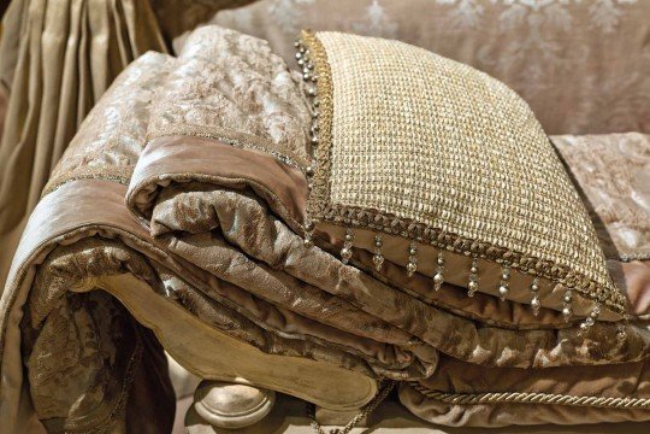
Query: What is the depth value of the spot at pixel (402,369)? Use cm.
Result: about 124.7 centimeters
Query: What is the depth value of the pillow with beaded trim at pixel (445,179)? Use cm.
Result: about 117.8 centimeters
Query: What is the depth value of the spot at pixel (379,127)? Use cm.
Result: about 120.8 centimeters
